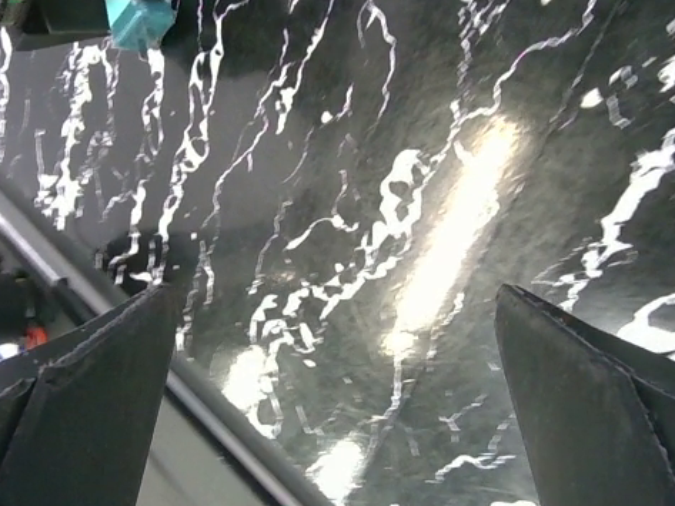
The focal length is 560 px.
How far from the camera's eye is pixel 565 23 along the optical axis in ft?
0.752

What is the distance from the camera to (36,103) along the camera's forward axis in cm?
48.1

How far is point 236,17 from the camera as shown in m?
0.336

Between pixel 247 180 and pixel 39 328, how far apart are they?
0.891 feet

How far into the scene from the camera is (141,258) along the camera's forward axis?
1.362 feet

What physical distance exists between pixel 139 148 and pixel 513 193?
276mm

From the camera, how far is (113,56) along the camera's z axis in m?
0.412

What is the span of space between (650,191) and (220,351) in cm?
27.1

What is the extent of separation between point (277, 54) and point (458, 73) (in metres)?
0.115

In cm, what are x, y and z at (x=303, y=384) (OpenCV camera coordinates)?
(-2.0, 7.7, 33.6)

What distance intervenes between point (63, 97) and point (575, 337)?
468 mm

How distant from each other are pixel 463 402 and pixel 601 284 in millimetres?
89

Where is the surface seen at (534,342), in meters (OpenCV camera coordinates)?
(0.042, 0.019, 0.119)

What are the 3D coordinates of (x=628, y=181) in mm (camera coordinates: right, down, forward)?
(118, -29, 223)

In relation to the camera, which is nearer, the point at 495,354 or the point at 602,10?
the point at 602,10

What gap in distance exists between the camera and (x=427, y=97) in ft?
0.884

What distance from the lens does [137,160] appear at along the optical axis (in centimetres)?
40.7

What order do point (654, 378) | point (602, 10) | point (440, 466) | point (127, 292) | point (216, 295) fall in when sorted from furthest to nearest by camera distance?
point (127, 292)
point (216, 295)
point (440, 466)
point (602, 10)
point (654, 378)

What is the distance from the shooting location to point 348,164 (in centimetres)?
30.0

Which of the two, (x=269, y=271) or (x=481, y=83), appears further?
(x=269, y=271)

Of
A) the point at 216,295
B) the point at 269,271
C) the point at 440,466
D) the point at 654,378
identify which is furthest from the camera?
the point at 216,295

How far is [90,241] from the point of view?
453 mm

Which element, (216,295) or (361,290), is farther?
(216,295)
